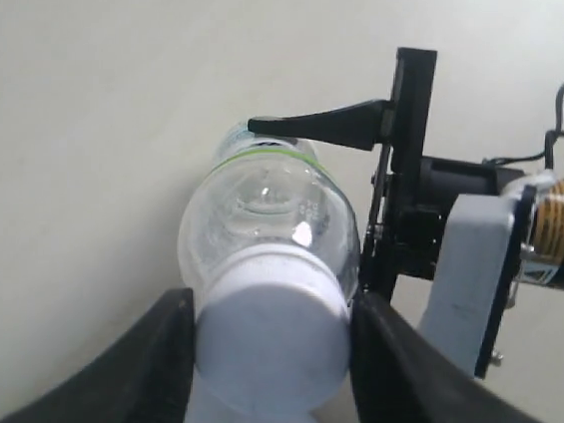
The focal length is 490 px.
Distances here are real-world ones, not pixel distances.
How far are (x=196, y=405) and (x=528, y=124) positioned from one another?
0.40 metres

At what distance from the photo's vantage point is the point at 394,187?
247 mm

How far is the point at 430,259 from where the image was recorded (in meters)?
0.23

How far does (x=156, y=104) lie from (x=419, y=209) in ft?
0.68

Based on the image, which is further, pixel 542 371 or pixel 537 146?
pixel 537 146

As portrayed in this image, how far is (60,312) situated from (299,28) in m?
0.27

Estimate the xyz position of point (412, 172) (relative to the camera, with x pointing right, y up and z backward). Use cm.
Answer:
(6.3, 1.9, -23.9)

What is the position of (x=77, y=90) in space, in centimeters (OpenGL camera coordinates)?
(-14.3, 8.5, -34.0)

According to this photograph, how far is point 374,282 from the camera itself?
9.99 inches

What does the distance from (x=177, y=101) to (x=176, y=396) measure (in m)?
0.28

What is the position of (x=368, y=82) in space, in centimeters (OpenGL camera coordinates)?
(6.7, 10.0, -37.9)

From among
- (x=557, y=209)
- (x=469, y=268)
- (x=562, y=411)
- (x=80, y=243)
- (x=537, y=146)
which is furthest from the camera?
(x=537, y=146)

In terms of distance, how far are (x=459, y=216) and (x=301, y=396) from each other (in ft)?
0.42

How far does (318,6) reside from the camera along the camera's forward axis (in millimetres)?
383

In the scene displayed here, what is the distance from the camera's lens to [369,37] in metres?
0.39

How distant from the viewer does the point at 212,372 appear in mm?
81

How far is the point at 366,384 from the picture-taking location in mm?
104

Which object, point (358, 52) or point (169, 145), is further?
point (358, 52)

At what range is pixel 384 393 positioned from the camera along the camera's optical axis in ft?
0.31

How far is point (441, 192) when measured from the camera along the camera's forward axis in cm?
23.4

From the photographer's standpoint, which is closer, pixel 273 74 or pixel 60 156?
pixel 60 156

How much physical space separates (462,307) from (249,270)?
0.352 feet

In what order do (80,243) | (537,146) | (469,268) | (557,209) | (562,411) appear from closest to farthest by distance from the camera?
(469,268) < (557,209) < (80,243) < (562,411) < (537,146)
